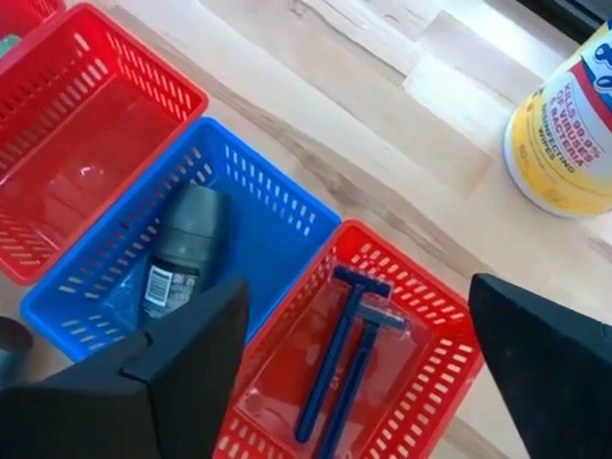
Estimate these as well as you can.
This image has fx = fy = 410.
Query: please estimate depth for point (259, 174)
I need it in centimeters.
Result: Maybe 27.0 centimeters.
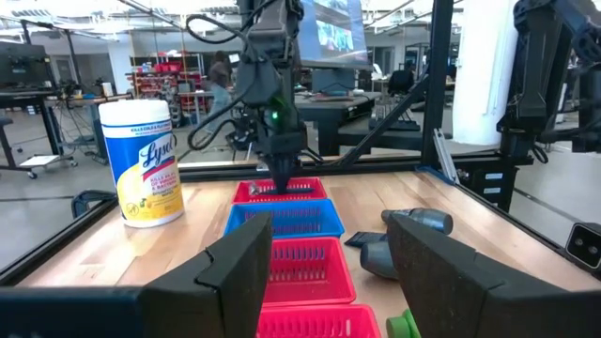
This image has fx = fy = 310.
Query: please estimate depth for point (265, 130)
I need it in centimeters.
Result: Maybe 48.6 centimeters.
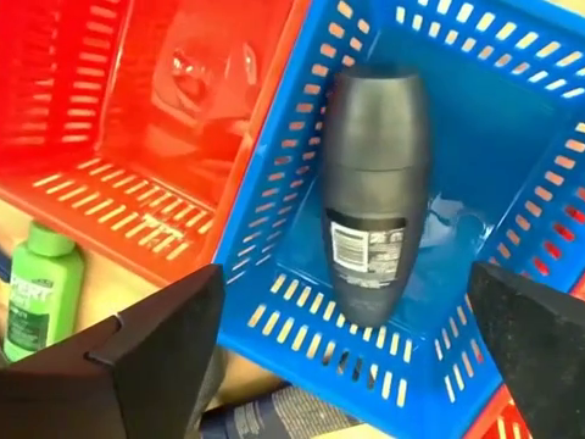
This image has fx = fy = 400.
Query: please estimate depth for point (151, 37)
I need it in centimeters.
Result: Maybe 19.4 centimeters.
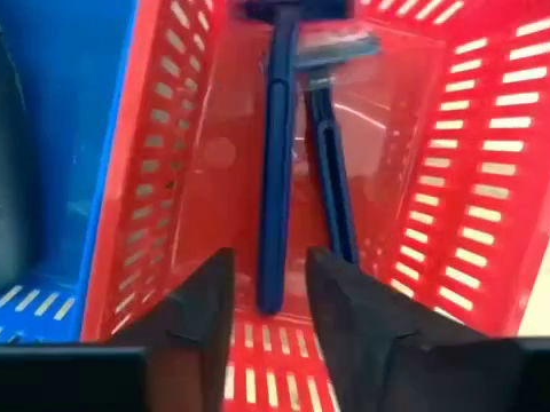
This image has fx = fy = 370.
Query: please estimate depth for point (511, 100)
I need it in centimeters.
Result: Maybe 12.0 centimeters.
